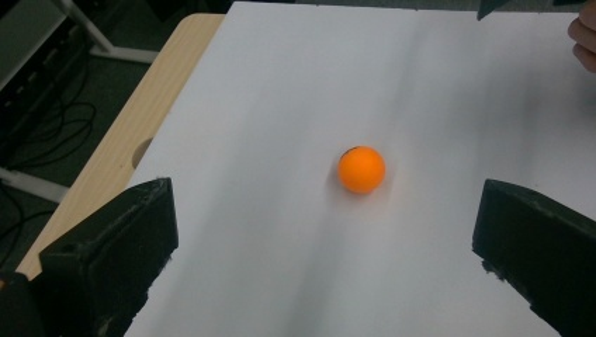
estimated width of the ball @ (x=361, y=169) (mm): 39
